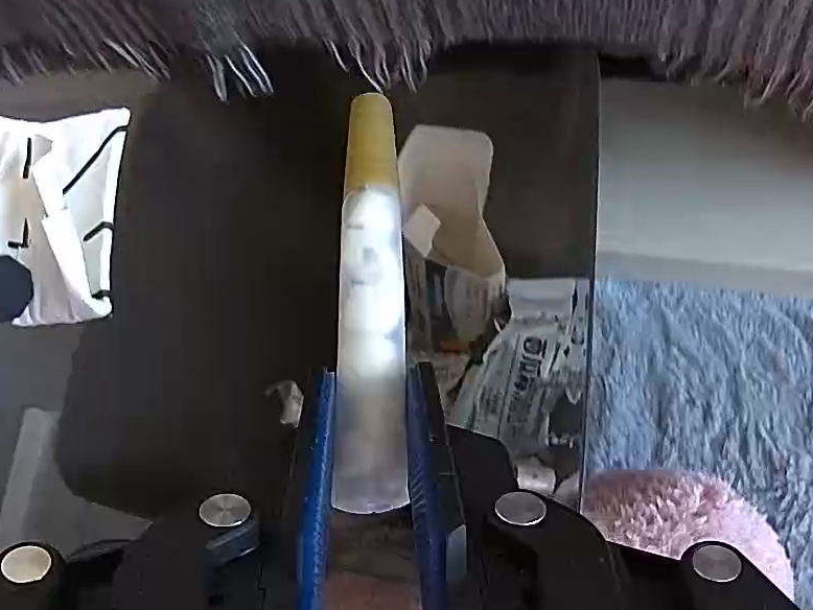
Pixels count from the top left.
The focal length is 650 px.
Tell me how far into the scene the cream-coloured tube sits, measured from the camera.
4.6 inches
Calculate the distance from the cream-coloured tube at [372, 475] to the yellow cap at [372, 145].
3.1 inches
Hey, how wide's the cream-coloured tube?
0.5 inches
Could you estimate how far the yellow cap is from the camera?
6.2 inches
